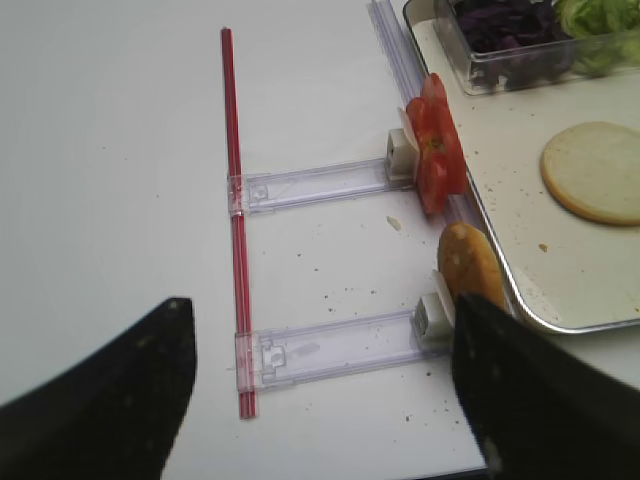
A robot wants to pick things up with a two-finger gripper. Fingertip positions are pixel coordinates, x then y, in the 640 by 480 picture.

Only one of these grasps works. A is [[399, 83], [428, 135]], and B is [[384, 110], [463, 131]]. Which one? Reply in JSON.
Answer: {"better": "B", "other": "finger_hits_object"}

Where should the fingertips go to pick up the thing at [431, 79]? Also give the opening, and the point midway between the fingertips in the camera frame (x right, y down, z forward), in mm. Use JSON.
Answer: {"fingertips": [[387, 152], [466, 124]], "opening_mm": 66, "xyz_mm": [80, -59, 370]}

